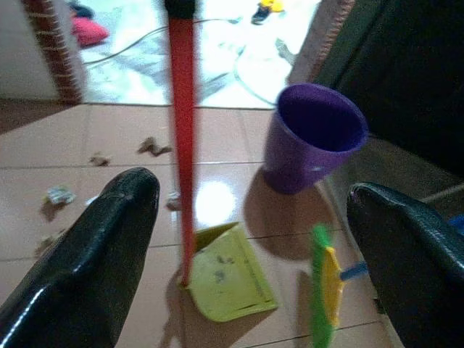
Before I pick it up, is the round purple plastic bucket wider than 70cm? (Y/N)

N.

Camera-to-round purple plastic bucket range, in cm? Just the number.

82

